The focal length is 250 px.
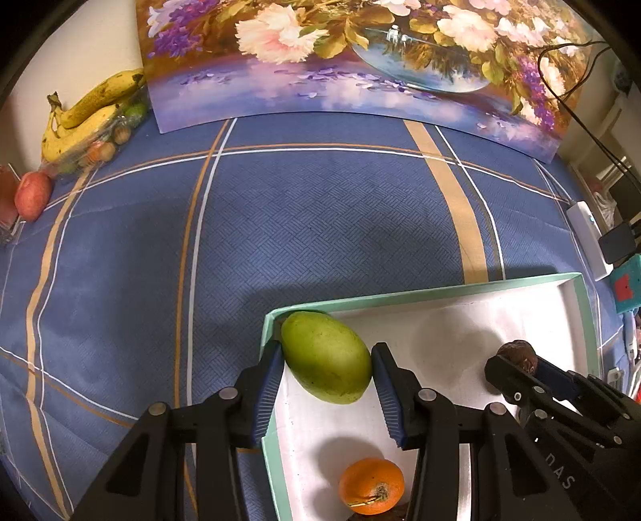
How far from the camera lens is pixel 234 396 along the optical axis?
7.4 cm

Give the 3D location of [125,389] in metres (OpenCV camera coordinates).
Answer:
(-0.139, 0.076, 0.118)

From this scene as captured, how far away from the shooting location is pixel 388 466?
10.2 cm

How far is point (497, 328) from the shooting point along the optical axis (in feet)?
0.486

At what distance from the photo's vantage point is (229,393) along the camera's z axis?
7.5cm

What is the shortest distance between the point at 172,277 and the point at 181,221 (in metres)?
0.046

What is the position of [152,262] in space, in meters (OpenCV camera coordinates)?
(-0.127, -0.014, 0.149)

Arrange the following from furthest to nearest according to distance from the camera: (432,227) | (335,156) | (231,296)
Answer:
(335,156)
(432,227)
(231,296)

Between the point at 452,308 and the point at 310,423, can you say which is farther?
the point at 452,308

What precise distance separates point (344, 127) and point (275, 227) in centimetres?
13.9

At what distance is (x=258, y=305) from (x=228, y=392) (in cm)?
7.4

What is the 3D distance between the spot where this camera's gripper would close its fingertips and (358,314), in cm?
2.7

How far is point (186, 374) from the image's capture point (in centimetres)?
12.8

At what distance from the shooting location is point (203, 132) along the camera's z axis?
0.204 m

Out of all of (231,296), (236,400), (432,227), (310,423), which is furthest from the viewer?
(432,227)

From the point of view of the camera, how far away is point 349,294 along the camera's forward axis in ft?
0.491

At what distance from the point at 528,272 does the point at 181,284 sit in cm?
28.1

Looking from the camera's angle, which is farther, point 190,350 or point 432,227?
point 432,227

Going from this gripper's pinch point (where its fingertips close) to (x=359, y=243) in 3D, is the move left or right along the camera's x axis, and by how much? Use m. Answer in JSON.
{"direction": "right", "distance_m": 0.024}

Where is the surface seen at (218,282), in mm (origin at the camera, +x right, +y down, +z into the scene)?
(-68, 1, 148)

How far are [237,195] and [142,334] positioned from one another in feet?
0.408

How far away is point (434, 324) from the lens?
147 millimetres

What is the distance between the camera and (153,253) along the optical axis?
15.2 cm

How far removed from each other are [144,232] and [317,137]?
0.174m

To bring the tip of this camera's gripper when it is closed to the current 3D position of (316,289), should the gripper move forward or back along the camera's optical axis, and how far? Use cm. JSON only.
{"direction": "forward", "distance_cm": 2.0}

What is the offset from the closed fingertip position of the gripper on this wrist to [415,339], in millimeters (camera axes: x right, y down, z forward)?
(57, 1, 12)

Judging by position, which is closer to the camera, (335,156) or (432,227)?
(432,227)
